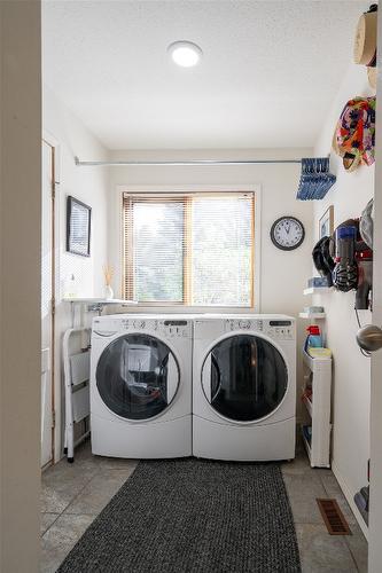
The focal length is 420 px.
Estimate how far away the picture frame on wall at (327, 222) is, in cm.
280.3
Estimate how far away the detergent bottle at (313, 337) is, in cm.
295.6
